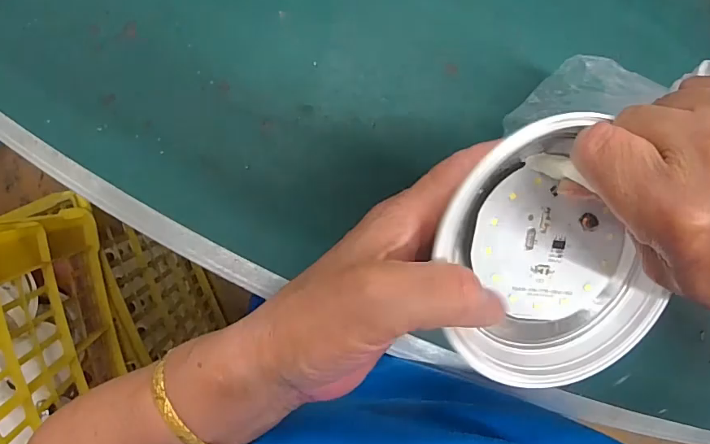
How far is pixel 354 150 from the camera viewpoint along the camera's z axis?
32.5cm

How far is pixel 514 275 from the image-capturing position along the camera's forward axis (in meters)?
0.220

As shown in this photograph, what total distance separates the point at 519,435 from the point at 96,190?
308 millimetres

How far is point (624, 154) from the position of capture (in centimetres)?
14.3

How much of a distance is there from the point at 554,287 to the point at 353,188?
0.153m

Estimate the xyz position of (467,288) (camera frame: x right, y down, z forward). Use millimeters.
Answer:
(37, 23, 164)

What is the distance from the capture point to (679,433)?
0.367 m

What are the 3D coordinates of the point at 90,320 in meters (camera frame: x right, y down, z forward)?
(-0.377, 0.152, 0.635)

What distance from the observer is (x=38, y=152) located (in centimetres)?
31.5

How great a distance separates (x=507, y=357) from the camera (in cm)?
20.7

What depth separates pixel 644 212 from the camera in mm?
136

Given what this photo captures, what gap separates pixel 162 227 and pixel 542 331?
0.801 feet

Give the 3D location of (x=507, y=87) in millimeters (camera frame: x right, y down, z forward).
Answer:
(106, -92, 327)

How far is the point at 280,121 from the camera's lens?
322 mm

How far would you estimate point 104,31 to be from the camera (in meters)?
0.308
